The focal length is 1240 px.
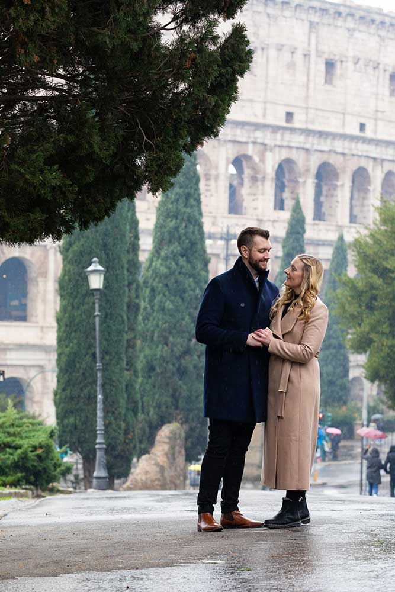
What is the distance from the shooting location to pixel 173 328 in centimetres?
3703

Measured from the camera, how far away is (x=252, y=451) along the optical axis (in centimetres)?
2903

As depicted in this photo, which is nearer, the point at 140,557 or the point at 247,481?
the point at 140,557

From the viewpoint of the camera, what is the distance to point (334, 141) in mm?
62344

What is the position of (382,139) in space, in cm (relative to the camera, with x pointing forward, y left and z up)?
(6384, -955, 809)

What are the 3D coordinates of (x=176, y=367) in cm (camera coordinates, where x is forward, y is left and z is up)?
(3609, 62, -210)

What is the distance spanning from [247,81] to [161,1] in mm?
53116

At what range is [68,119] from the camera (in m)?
7.57

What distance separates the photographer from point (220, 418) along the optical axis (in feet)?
22.1

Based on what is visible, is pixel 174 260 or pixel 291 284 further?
pixel 174 260

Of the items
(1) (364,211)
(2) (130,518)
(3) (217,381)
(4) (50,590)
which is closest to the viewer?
(4) (50,590)

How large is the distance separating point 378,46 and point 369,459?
135 ft

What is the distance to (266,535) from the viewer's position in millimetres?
6469

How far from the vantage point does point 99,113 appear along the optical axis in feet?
24.9

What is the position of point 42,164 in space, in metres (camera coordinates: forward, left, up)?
(7.23, 0.91, 0.77)

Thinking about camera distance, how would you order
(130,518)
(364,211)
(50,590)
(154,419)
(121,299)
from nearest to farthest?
(50,590)
(130,518)
(121,299)
(154,419)
(364,211)

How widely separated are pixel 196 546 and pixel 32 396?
144 ft

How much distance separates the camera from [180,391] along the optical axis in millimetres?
35562

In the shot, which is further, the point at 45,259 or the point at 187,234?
the point at 45,259

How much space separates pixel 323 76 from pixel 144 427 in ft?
106

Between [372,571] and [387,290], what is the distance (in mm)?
26956

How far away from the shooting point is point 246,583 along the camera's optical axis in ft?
16.1

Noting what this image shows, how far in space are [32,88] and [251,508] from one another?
3.71 m
